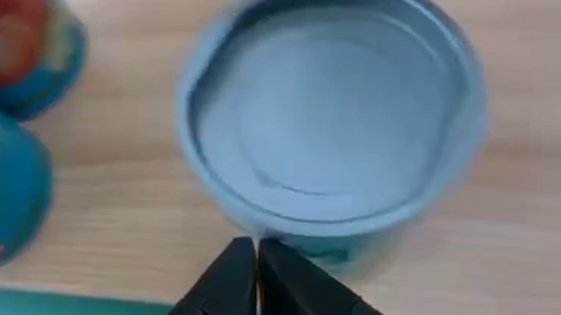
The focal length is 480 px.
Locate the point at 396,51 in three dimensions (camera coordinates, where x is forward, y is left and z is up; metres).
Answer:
(0.116, -0.026, 0.024)

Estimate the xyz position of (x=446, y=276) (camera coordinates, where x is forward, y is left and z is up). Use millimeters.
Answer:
(170, -55, -40)

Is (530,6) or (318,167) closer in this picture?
(318,167)

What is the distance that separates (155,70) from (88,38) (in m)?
0.042

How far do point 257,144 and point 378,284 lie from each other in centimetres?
8.4

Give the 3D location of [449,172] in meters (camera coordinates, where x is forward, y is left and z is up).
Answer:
(0.103, -0.034, -0.003)

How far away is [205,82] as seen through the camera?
117 millimetres

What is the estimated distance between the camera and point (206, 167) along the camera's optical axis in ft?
0.351

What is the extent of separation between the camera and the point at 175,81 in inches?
8.21

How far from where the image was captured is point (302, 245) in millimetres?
106

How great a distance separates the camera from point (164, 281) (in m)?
0.174

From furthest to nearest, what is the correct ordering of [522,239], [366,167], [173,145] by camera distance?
[173,145], [522,239], [366,167]

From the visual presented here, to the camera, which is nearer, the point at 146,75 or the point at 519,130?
the point at 519,130

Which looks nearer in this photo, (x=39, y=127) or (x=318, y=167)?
(x=318, y=167)

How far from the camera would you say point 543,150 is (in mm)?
186

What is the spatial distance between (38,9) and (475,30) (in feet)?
0.571

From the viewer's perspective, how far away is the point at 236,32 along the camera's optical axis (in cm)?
12.0

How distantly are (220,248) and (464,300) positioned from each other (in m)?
0.085

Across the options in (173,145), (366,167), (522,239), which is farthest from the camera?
(173,145)

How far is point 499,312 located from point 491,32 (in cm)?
11.0

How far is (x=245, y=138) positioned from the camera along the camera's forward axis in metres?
0.113

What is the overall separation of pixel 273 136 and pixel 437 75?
1.49 inches

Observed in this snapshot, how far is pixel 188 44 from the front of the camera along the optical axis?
0.216 metres
